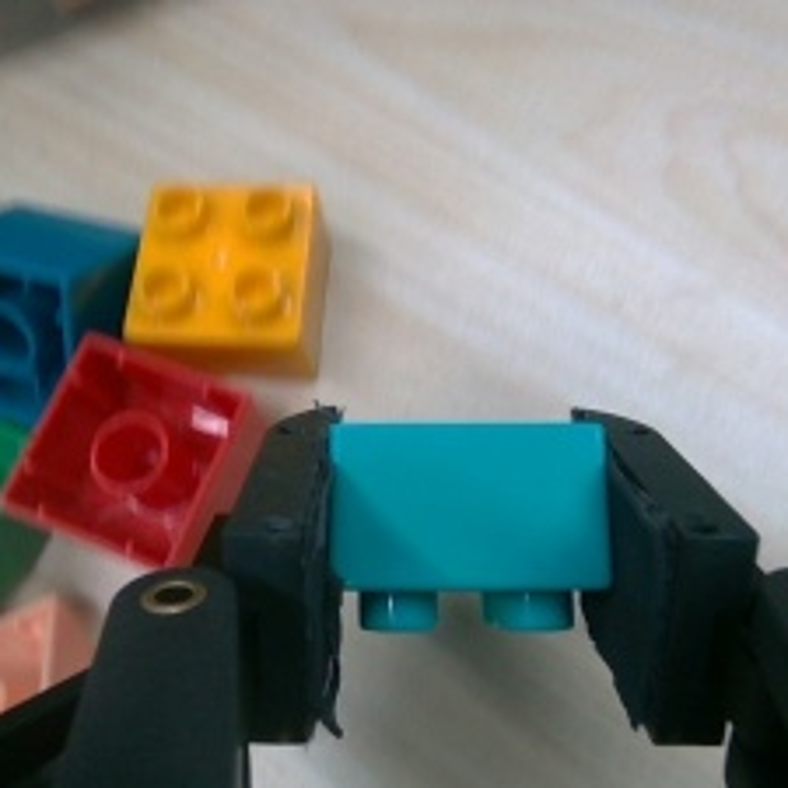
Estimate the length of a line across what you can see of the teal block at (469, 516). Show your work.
Physical span ≈ 1.9 cm
Endpoints: (469, 425), (469, 590)
Span in the image = 590 - 425 = 165 px
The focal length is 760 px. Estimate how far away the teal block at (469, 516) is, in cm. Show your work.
Depth = focal length * physical span / span in the image = 760 * 1.9 / 165 = 8.8 cm
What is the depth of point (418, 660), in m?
0.130
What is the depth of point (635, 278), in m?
0.150
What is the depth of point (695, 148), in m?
0.158
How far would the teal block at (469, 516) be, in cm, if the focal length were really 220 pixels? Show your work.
Depth = focal length * physical span / span in the image = 220 * 1.9 / 165 = 2.5 cm
